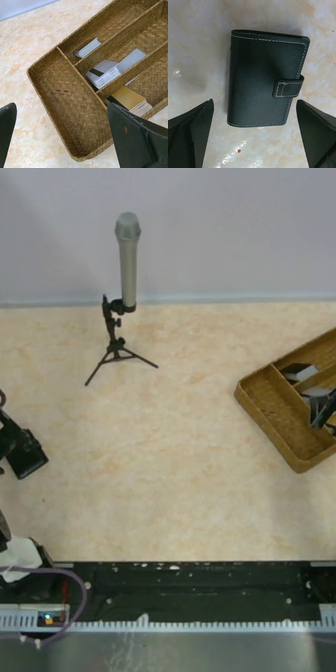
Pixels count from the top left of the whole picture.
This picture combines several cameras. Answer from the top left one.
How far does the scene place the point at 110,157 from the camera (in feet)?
1.009

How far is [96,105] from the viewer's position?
35.4 cm

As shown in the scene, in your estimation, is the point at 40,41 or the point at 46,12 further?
the point at 46,12

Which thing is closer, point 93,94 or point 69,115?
point 93,94

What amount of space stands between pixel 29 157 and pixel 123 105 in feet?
0.811

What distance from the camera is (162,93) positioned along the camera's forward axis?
1.089 ft

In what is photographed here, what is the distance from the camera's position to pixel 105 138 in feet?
1.056

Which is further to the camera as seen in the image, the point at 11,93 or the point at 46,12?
the point at 46,12

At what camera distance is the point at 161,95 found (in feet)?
1.086

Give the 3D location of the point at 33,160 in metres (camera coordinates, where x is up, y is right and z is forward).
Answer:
(-0.179, -0.118, 0.339)

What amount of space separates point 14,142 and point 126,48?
0.370 metres

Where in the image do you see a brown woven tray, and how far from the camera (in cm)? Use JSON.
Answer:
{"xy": [71, 98], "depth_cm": 37.6}

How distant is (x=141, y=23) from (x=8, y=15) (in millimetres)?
529

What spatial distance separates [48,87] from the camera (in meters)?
0.403

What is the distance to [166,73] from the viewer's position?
0.346 metres

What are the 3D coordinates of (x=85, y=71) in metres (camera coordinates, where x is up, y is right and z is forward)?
(0.030, 0.002, 0.385)

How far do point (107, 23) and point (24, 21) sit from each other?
31.8cm

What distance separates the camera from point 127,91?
0.321m
